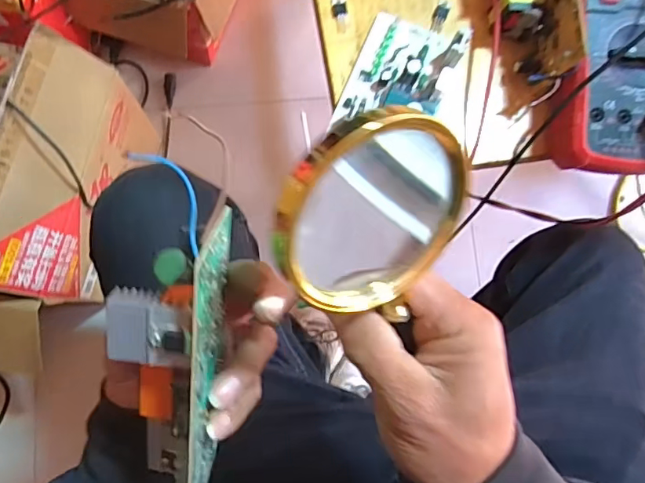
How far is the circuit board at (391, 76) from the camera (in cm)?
36.7
